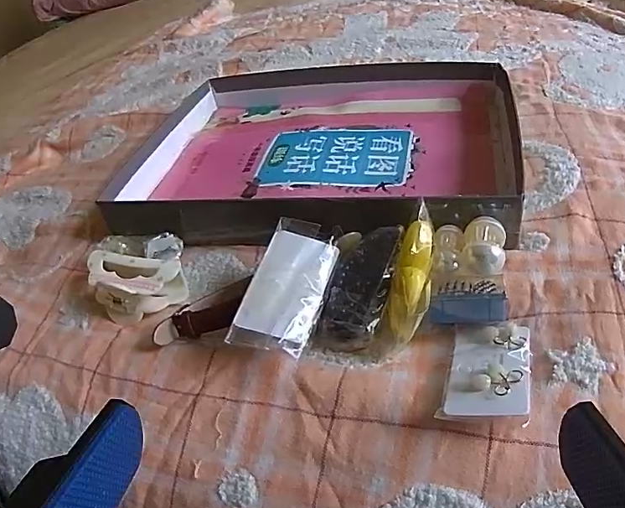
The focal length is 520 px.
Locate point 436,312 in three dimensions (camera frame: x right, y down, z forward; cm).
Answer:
(6.6, 3.1, 26.7)

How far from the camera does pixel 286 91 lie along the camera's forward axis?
20.16 inches

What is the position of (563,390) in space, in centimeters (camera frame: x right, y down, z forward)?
(12.2, 6.7, 22.5)

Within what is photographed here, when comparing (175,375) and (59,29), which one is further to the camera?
(59,29)

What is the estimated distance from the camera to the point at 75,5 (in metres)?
1.515

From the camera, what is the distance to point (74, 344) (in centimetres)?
31.6

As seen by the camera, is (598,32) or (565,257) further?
(598,32)

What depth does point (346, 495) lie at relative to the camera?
221mm

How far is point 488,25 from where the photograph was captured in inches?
25.91

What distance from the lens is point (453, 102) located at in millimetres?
462

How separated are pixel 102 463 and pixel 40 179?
51.3 centimetres

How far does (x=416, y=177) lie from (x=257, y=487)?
0.812 ft

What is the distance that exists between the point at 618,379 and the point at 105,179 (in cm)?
46.0

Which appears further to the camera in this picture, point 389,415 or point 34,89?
point 34,89

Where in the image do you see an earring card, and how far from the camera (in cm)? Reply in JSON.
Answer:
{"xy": [488, 376], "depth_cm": 23.3}

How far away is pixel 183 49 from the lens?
0.773 meters

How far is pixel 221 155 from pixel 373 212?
200 millimetres

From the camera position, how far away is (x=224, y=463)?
24.5cm
